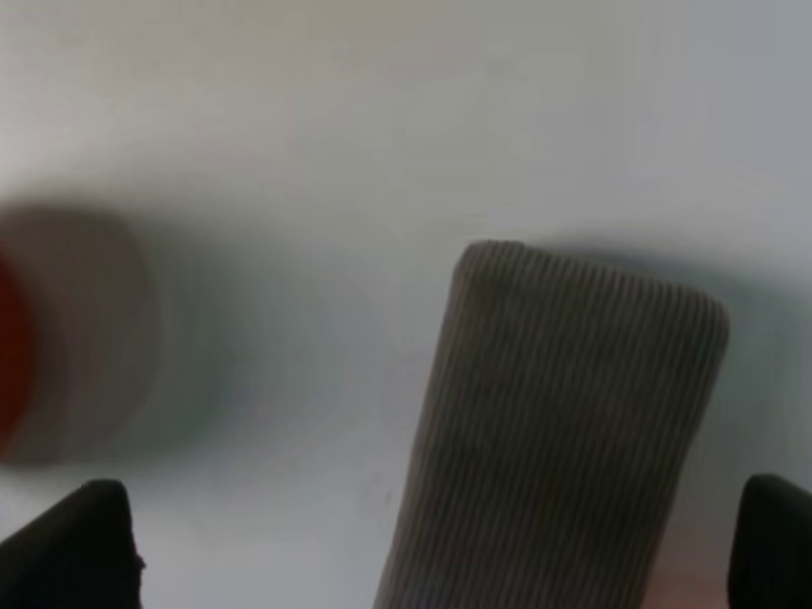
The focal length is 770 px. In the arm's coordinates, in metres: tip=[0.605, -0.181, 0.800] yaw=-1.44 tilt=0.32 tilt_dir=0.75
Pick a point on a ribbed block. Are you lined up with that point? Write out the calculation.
Ribbed block: at (571, 419)
Where the gripper would land: (465, 381)
Offset right in the image ≈ 0.024 m
Offset up in the image ≈ 0.002 m
Image right, in the arm's axes = (cos(yaw), sin(yaw)) = (cos(-1.44), sin(-1.44)) = (0.130, -0.991)
Image up, in the arm's axes = (-sin(yaw), cos(yaw)) = (0.991, 0.130)
Move = offset right × image right + offset up × image up = 0.024 × (0.130, -0.991) + 0.002 × (0.991, 0.130) = (0.005, -0.024) m
New position = tip + move = (0.605, -0.181) + (0.005, -0.024) = (0.610, -0.205) m
Distance to move = √(0.005² + (-0.024)²) = 0.025 m
Lined up (within 0.02 m)? 0.025 ≥ 0.02, so no
